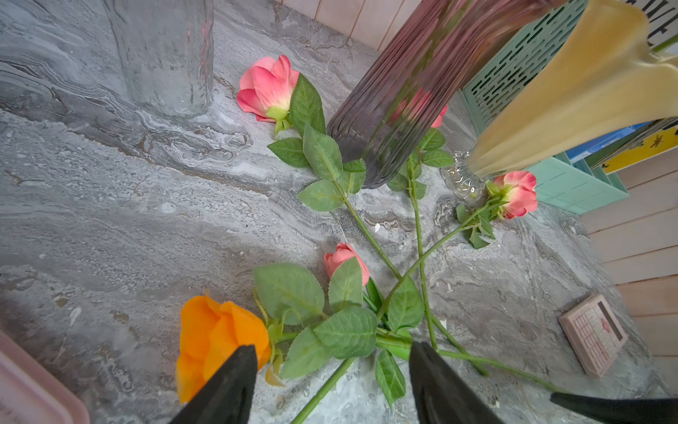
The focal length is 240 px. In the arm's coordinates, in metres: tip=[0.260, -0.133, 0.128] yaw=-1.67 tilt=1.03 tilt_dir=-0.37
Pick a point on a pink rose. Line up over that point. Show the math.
Pink rose: at (344, 252)
Spot straight below the gripper: (277, 353)
Gap right in the image ≈ 0.051 m
Gap up in the image ≈ 0.076 m
Image right, in the arm's axes = (cos(yaw), sin(yaw)) = (cos(-1.67), sin(-1.67)) = (-0.099, -0.995)
Image up, in the arm's axes = (-sin(yaw), cos(yaw)) = (0.995, -0.099)
Move = gap right × image right + gap up × image up = 0.051 × (-0.099, -0.995) + 0.076 × (0.995, -0.099) = (0.071, -0.058) m
Goal = tip + move = (0.260, -0.133) + (0.071, -0.058) = (0.331, -0.191) m
Length of the move = √(0.071² + (-0.058)²) = 0.092 m
Lined up already (within 0.02 m)? 0.092 ≥ 0.02, so no
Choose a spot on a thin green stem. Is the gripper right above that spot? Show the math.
Thin green stem: at (330, 383)
Spot straight below the gripper: (277, 353)
Gap right in the image ≈ 0.045 m
Gap up in the image ≈ -0.020 m
Image right, in the arm's axes = (cos(yaw), sin(yaw)) = (cos(-1.67), sin(-1.67)) = (-0.099, -0.995)
Image up, in the arm's axes = (-sin(yaw), cos(yaw)) = (0.995, -0.099)
Move = gap right × image right + gap up × image up = 0.045 × (-0.099, -0.995) + (-0.020) × (0.995, -0.099) = (-0.024, -0.043) m
Goal = tip + move = (0.260, -0.133) + (-0.024, -0.043) = (0.236, -0.176) m
Length of the move = √((-0.024)² + (-0.043)²) = 0.049 m
Lined up (within 0.02 m)? 0.049 ≥ 0.02, so no
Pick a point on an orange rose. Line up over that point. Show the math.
Orange rose: at (222, 327)
Spot straight below the gripper: (277, 353)
Gap right in the image ≈ -0.041 m
Gap up in the image ≈ 0.012 m
Image right, in the arm's axes = (cos(yaw), sin(yaw)) = (cos(-1.67), sin(-1.67)) = (-0.099, -0.995)
Image up, in the arm's axes = (-sin(yaw), cos(yaw)) = (0.995, -0.099)
Move = gap right × image right + gap up × image up = -0.041 × (-0.099, -0.995) + 0.012 × (0.995, -0.099) = (0.016, 0.040) m
Goal = tip + move = (0.260, -0.133) + (0.016, 0.040) = (0.276, -0.093) m
Length of the move = √(0.016² + 0.040²) = 0.043 m
Lined up already (within 0.02 m)? 0.043 ≥ 0.02, so no
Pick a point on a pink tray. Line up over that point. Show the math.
Pink tray: at (55, 410)
Spot straight below the gripper: (277, 353)
Gap right in the image ≈ -0.111 m
Gap up in the image ≈ -0.024 m
Image right, in the arm's axes = (cos(yaw), sin(yaw)) = (cos(-1.67), sin(-1.67)) = (-0.099, -0.995)
Image up, in the arm's axes = (-sin(yaw), cos(yaw)) = (0.995, -0.099)
Move = gap right × image right + gap up × image up = -0.111 × (-0.099, -0.995) + (-0.024) × (0.995, -0.099) = (-0.013, 0.113) m
Goal = tip + move = (0.260, -0.133) + (-0.013, 0.113) = (0.247, -0.020) m
Length of the move = √((-0.013)² + 0.113²) = 0.114 m
Lined up already (within 0.02 m)? 0.114 ≥ 0.02, so no
